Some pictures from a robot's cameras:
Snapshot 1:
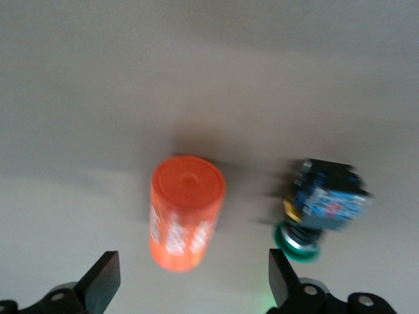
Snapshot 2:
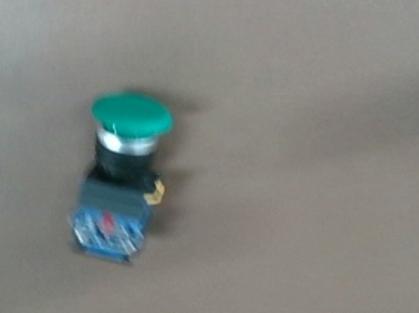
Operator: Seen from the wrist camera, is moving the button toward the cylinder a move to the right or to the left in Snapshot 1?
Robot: left
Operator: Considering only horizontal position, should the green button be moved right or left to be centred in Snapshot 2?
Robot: right
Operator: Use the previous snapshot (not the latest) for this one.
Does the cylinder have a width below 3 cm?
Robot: no
